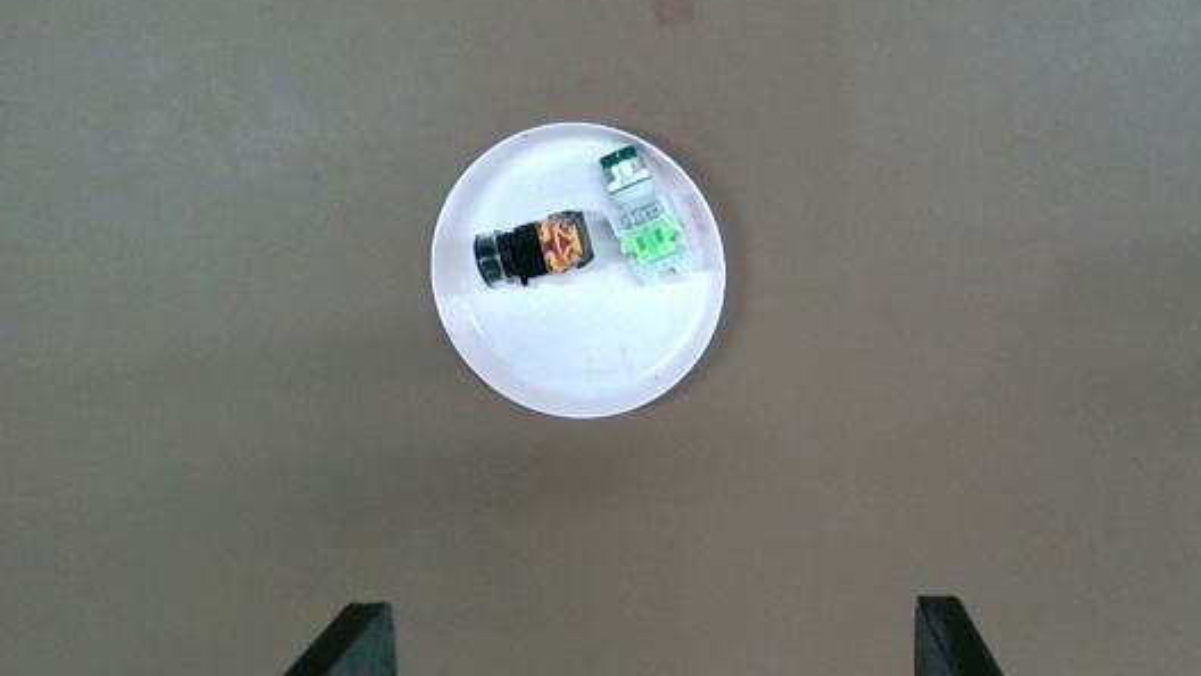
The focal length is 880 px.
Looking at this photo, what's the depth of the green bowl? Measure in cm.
This image doesn't seem to have a green bowl in it.
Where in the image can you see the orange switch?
(540,251)
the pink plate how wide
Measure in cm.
18.7 centimetres
